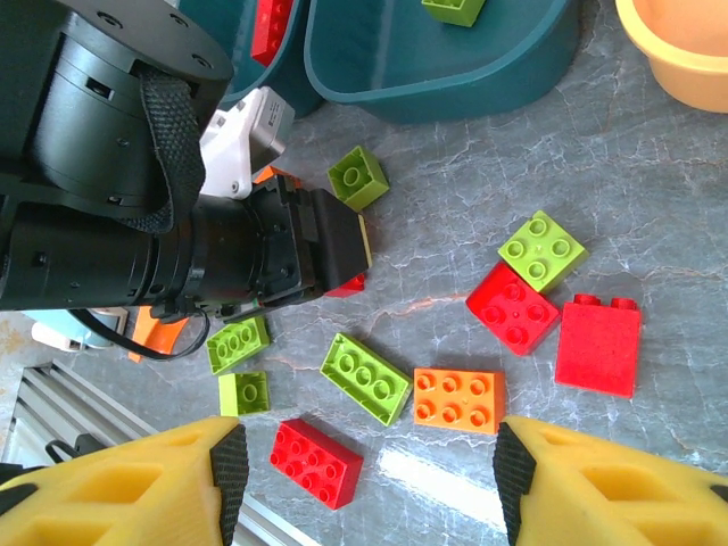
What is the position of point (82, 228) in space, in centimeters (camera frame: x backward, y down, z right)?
(-16.0, -1.5, -10.4)

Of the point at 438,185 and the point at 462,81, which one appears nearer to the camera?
the point at 462,81

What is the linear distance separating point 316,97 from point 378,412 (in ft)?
0.79

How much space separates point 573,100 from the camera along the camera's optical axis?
24.9 cm

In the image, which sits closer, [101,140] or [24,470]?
[101,140]

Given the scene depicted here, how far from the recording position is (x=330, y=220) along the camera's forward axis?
0.806 ft

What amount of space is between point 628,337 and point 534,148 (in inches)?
4.79

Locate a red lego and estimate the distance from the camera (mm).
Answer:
[271,29], 364 mm

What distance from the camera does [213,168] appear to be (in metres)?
0.25

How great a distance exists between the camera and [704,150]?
0.693 ft

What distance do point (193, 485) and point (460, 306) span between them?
22.0cm

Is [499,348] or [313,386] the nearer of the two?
[499,348]

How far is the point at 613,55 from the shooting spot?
240 mm

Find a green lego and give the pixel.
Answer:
(453, 10)

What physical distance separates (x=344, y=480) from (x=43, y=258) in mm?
213

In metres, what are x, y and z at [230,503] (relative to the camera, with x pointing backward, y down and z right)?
(-0.084, 0.045, -0.026)

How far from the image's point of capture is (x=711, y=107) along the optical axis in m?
0.20

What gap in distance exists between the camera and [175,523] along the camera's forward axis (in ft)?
0.20

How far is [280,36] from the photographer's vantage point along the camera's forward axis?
36.9 cm
